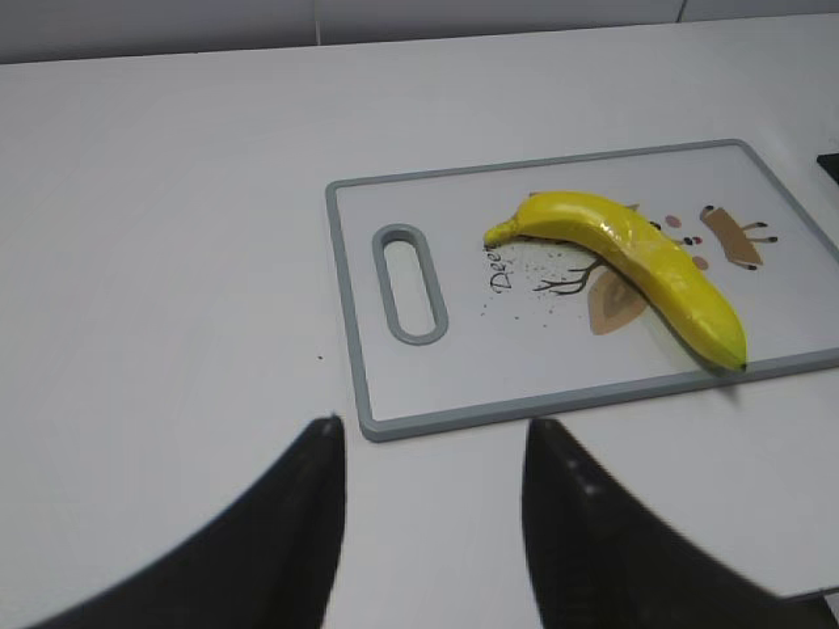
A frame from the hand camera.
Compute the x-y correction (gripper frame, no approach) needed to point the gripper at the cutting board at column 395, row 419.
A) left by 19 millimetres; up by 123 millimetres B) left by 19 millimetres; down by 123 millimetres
B

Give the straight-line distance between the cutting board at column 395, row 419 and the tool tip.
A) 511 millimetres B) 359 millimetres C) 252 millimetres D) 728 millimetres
C

